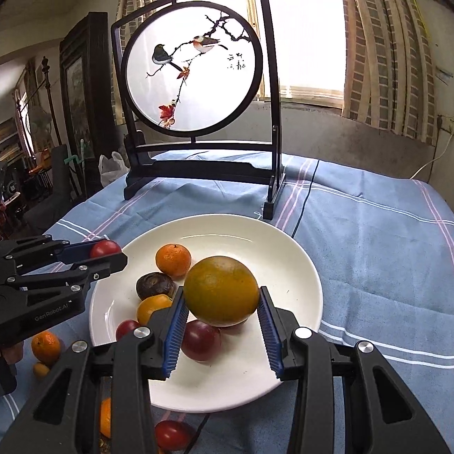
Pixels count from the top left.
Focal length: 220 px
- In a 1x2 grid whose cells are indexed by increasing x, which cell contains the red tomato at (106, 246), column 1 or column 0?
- column 0
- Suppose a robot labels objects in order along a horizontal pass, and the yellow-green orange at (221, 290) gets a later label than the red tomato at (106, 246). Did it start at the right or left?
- left
